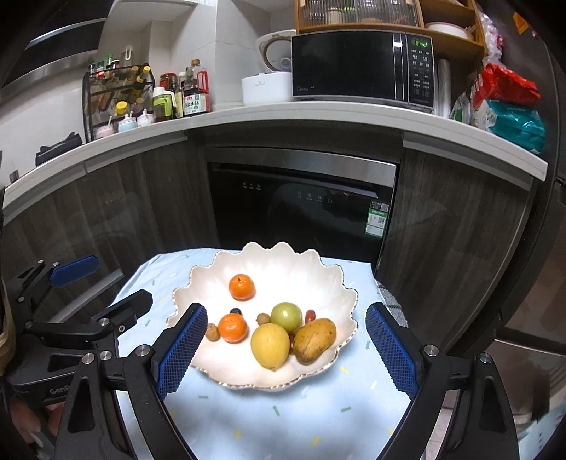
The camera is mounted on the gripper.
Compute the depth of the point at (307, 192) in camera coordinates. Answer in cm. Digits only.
53.6
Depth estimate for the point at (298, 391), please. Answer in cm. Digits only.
24.7
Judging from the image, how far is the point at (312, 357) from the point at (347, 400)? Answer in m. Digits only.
0.083
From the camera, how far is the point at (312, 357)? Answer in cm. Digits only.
25.6
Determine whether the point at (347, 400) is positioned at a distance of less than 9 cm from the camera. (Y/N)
N
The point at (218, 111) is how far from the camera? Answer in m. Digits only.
0.514
